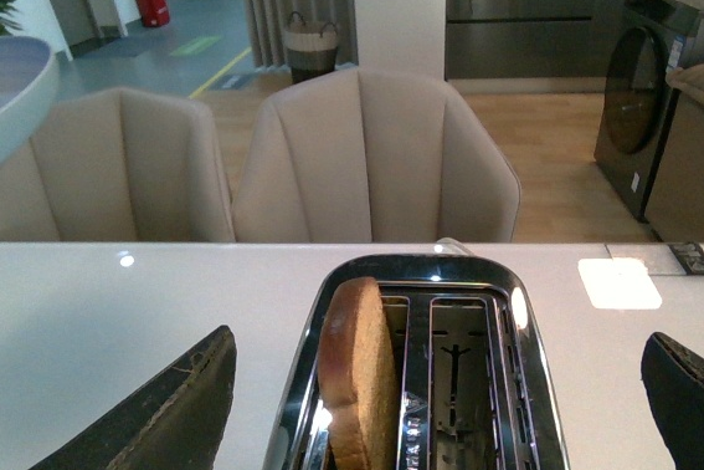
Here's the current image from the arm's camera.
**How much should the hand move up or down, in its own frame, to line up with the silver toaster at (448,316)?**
It's 5.8 in down in the gripper's frame.

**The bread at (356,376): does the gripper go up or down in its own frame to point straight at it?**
Shift down.

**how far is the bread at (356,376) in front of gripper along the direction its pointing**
It's 3.9 in.

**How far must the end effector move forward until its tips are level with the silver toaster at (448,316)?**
It's 7.5 in.

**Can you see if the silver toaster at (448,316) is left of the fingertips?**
No

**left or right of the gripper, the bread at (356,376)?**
Left.

